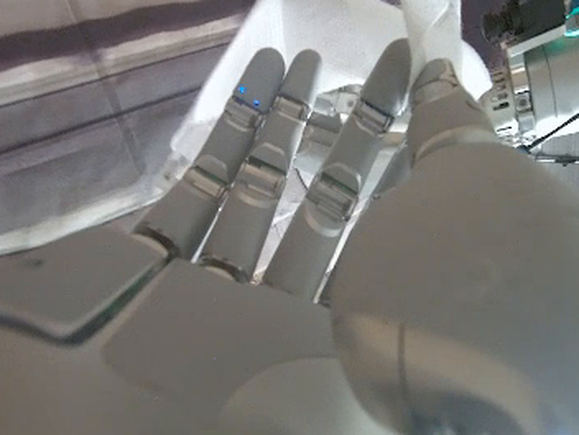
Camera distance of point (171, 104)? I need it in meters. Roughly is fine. The camera is 0.54 meters from point (171, 104).
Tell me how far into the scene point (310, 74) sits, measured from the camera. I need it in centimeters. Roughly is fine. 13 centimeters.
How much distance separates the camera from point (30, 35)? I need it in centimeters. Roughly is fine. Point (30, 35) sits about 46 centimeters away.
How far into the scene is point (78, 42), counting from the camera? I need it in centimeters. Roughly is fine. It's 48 centimeters away.
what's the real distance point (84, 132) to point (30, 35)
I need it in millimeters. I get 121 millimeters.
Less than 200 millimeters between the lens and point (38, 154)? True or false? False
